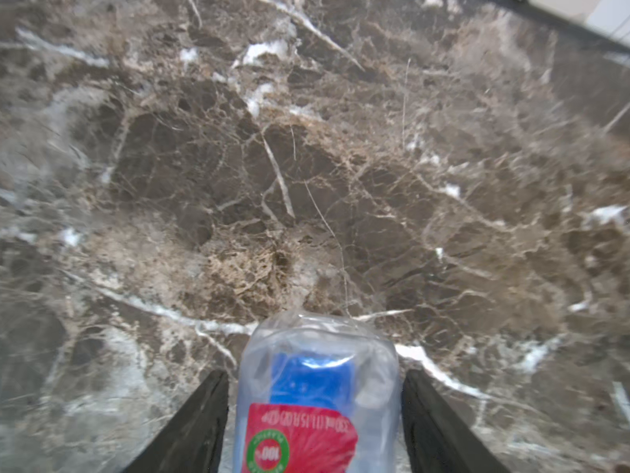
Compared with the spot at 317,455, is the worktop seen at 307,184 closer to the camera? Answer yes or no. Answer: no
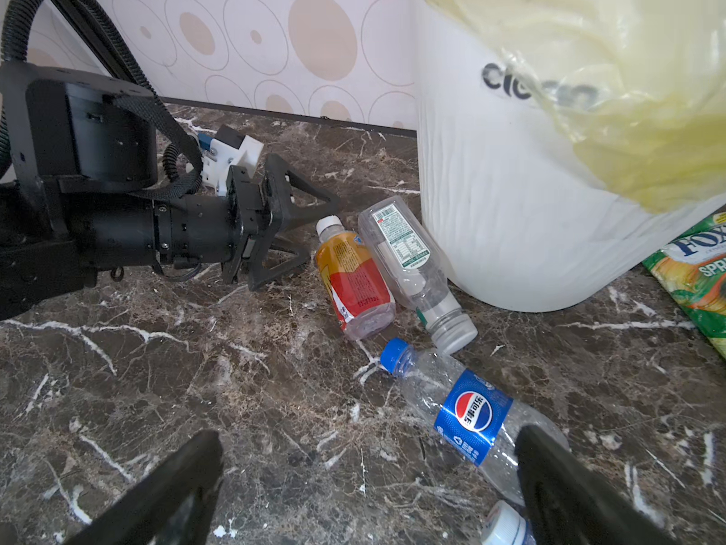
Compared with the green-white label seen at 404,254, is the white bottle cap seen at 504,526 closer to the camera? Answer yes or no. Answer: yes
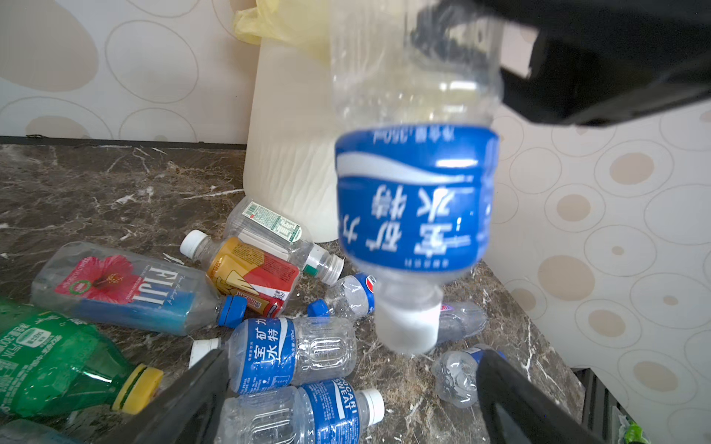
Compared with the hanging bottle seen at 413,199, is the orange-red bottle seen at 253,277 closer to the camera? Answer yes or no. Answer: no
